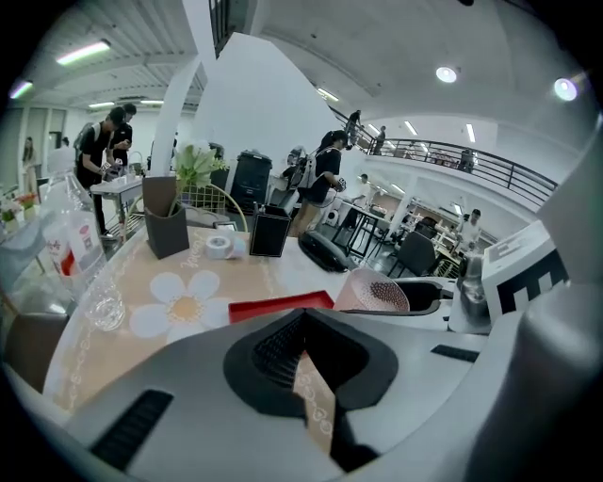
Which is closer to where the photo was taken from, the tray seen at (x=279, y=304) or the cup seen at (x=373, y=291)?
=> the cup
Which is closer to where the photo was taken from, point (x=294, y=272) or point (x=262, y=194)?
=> point (x=294, y=272)
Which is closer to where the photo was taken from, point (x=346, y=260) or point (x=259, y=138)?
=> point (x=346, y=260)
